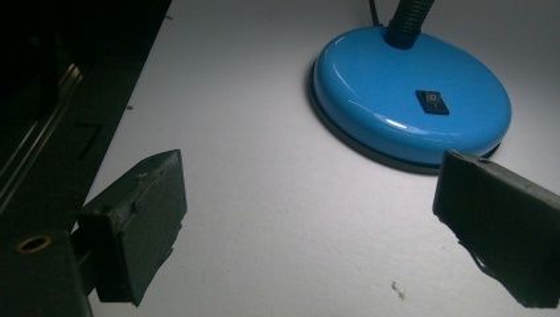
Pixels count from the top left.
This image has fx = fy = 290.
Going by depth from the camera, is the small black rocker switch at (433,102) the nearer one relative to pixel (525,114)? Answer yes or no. yes
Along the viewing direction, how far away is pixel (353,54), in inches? 8.2
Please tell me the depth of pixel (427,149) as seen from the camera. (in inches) 6.5
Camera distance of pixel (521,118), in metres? 0.221
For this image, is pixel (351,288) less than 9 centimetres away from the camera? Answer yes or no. no
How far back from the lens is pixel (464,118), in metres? 0.175
